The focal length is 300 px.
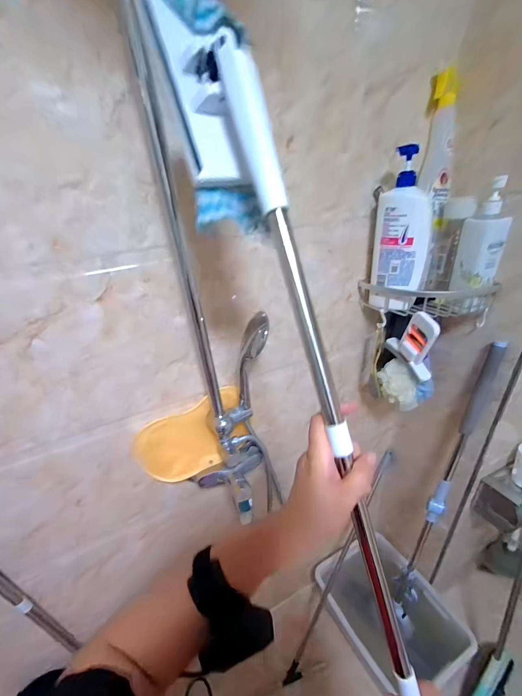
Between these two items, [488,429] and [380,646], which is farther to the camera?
[380,646]

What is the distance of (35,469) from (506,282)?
974 mm

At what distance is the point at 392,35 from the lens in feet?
1.831

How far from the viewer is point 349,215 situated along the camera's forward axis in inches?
25.90

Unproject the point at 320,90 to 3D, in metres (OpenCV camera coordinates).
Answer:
(0.098, -0.395, 0.555)

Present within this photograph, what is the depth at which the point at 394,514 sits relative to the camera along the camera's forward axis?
38.41 inches

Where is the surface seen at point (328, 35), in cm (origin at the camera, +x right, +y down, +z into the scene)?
(10.3, -44.9, 53.1)

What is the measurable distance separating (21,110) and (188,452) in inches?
22.84

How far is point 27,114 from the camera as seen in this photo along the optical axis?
1.416 feet

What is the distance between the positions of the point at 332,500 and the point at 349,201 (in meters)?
0.579

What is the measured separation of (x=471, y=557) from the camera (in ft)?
3.190

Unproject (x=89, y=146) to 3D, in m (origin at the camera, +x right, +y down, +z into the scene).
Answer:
(-0.229, -0.258, 0.465)

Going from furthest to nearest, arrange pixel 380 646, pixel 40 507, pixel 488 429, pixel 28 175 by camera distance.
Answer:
pixel 380 646 > pixel 488 429 > pixel 40 507 > pixel 28 175

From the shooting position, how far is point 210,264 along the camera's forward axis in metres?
0.578

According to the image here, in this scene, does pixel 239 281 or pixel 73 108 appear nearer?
pixel 73 108

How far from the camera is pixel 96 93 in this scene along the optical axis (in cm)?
45.1

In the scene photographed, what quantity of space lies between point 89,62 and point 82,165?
0.357 ft

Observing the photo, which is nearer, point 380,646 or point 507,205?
point 507,205

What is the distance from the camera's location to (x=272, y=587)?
1051 mm

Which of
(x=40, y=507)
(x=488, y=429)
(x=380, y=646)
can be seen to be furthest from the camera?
(x=380, y=646)

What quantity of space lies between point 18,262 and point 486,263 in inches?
30.55

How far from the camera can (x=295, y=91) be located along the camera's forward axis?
0.543 m

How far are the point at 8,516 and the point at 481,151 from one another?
1.131 meters
